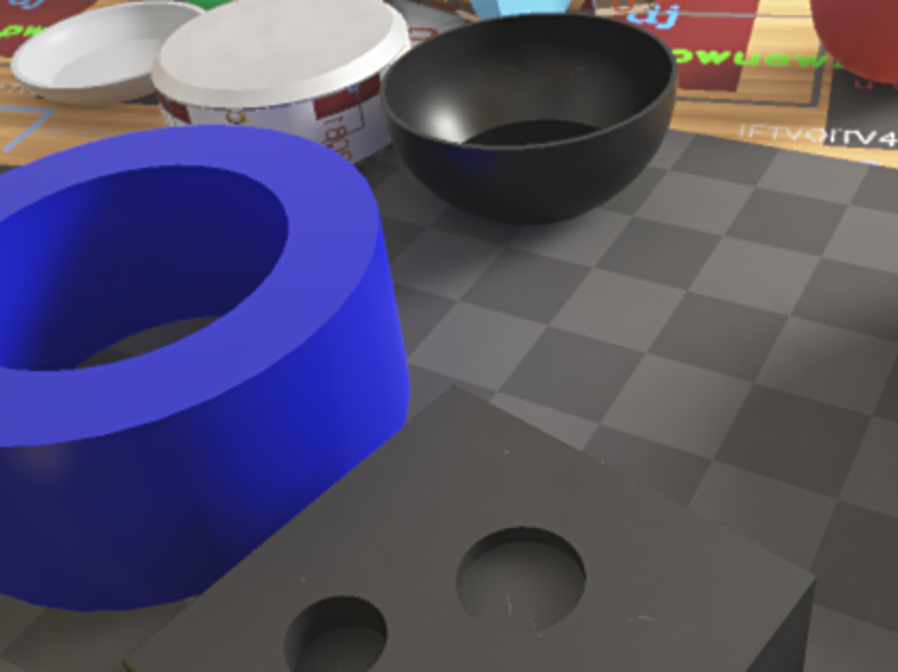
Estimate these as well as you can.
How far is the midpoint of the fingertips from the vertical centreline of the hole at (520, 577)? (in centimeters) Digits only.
4.4

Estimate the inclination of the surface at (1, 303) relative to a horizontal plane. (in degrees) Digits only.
90

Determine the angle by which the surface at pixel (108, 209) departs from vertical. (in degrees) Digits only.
0

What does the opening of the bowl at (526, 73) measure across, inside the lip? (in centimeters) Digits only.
8.2

